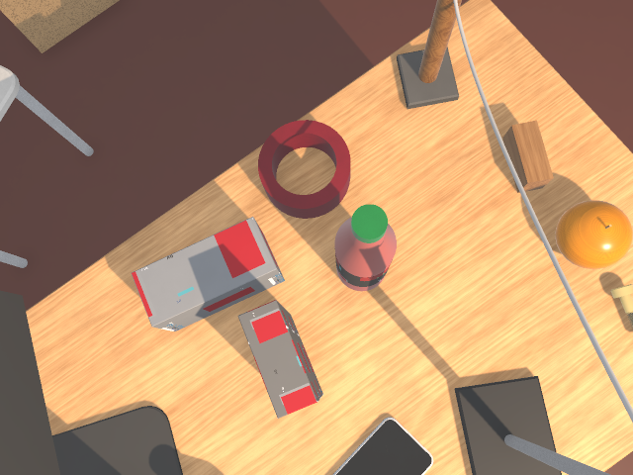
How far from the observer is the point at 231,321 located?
730mm

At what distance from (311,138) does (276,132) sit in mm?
43

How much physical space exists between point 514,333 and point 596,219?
0.506ft

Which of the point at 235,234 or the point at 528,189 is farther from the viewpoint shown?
the point at 528,189

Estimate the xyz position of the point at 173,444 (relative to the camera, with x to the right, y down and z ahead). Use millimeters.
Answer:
(-165, 238, 695)

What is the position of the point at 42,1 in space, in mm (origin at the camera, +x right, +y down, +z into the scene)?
(-783, -674, 1698)

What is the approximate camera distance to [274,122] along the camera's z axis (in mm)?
1787

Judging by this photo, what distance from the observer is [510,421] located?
68.0 centimetres

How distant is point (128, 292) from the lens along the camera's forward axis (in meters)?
0.742

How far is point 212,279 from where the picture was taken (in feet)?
2.120

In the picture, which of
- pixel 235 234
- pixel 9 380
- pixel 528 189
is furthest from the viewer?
pixel 528 189

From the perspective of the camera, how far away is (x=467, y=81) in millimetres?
779

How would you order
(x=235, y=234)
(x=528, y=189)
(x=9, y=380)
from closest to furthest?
(x=9, y=380)
(x=235, y=234)
(x=528, y=189)

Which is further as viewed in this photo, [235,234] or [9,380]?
[235,234]

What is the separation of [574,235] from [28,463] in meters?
0.588

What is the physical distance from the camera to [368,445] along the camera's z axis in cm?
68.7

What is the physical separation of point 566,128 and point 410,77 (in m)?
0.196

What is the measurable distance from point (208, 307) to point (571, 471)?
1.258ft

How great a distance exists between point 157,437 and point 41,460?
0.530 ft

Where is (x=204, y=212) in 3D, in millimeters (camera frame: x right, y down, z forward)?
(-141, -32, 759)

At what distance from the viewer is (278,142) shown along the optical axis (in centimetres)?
72.3

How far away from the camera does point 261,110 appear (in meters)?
1.796
